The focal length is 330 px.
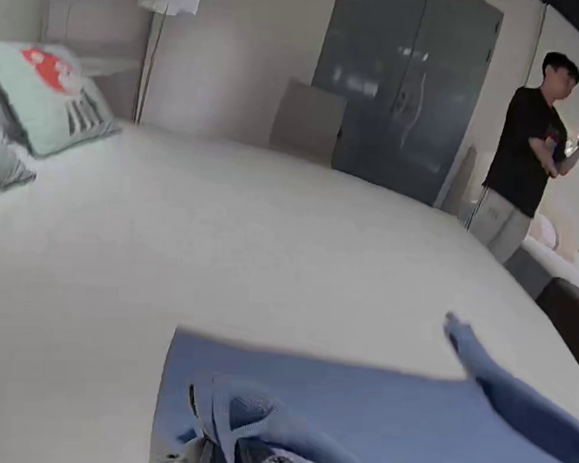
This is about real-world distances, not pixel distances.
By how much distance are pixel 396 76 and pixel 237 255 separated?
2.720m

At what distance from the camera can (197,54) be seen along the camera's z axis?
245.0cm

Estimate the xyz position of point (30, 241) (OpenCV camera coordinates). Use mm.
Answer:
(-365, -4, 383)

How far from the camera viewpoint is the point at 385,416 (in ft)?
0.966

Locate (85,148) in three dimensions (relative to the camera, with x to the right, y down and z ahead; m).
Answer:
(-0.550, -0.258, 0.808)

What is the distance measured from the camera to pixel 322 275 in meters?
0.541

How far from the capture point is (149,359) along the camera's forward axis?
0.282 m

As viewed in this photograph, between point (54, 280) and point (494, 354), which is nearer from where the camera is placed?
point (54, 280)

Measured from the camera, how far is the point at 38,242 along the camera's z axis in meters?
0.385

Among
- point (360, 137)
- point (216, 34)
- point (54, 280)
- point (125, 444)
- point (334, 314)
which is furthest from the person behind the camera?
point (360, 137)

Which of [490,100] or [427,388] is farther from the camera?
[490,100]

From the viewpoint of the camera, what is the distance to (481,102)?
106.56 inches

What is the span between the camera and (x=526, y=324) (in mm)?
704

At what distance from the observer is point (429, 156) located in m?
2.935

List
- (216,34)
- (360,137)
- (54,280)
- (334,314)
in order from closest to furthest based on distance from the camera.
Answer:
1. (54,280)
2. (334,314)
3. (216,34)
4. (360,137)

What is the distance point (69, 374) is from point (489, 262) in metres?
1.204

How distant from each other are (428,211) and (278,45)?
1914 mm

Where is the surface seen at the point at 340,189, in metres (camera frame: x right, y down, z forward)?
(0.168, -0.142, 1.111)

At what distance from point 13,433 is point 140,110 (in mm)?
2798

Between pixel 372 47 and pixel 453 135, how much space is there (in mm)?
1040

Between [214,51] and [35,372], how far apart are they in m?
2.767

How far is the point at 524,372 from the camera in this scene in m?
0.500

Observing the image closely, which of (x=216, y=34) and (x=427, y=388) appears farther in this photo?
(x=216, y=34)
